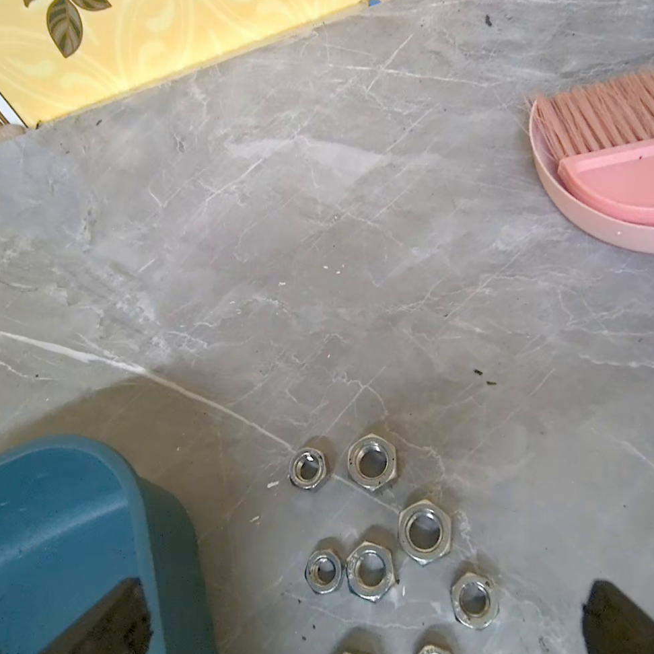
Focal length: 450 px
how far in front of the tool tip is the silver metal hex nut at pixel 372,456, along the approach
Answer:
12.0 centimetres
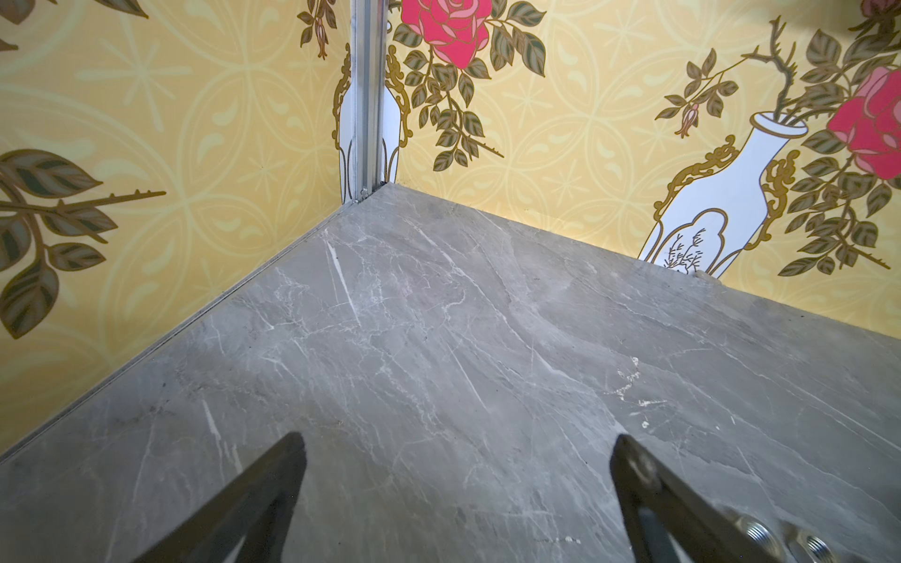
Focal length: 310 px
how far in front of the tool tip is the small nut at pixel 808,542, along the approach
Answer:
4.5 centimetres
